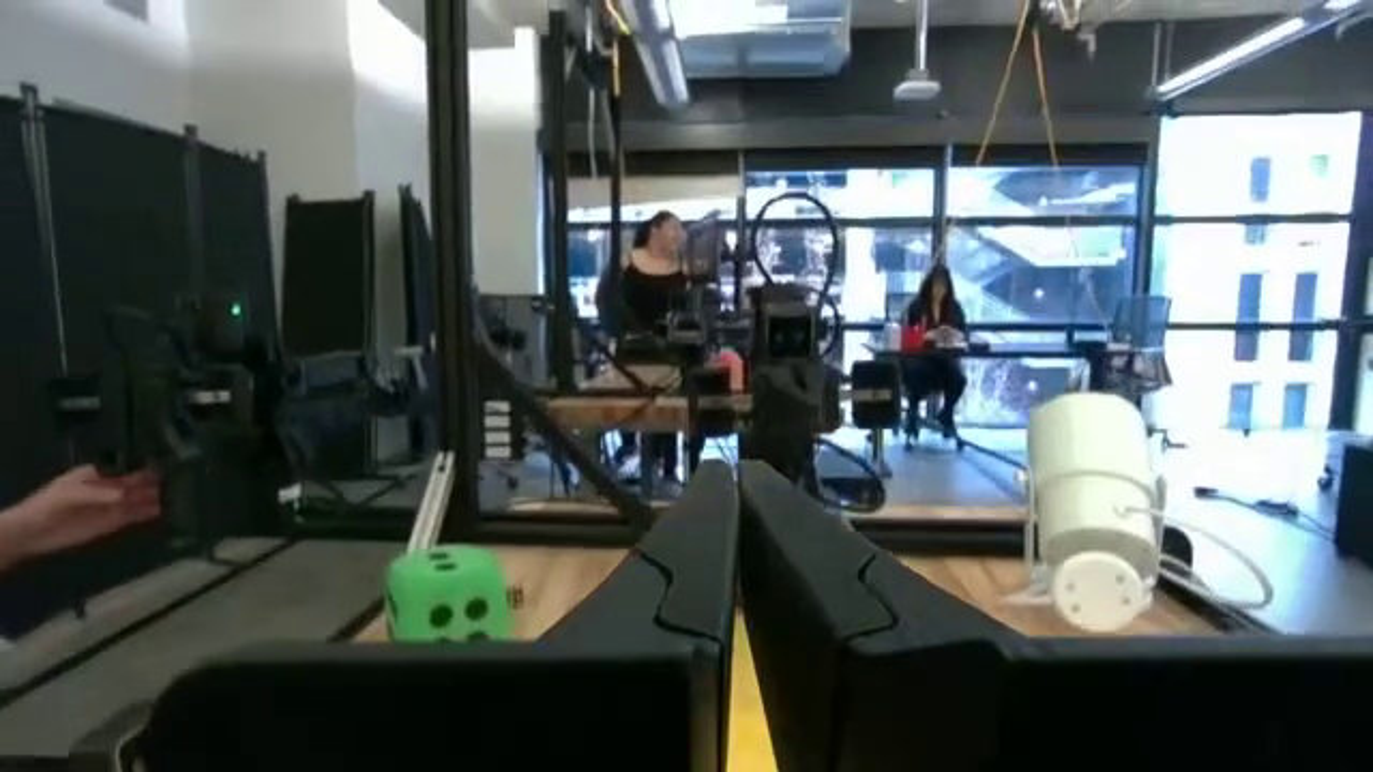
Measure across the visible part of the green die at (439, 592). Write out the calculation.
Real span ≈ 8.5 cm
Opposite edges: (387, 592), (505, 592)
Span in pixels = 505 - 387 = 118 px
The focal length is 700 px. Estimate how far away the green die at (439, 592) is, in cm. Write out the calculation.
Distance = focal length · real span / span in pixels = 700 · 8.5 / 118 = 50.4 cm
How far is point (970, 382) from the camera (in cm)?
449.2
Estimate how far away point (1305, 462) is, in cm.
391.4
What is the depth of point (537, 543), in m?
0.808
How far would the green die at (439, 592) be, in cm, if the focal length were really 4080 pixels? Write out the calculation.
Distance = focal length · real span / span in pixels = 4080 · 8.5 / 118 = 293.9 cm
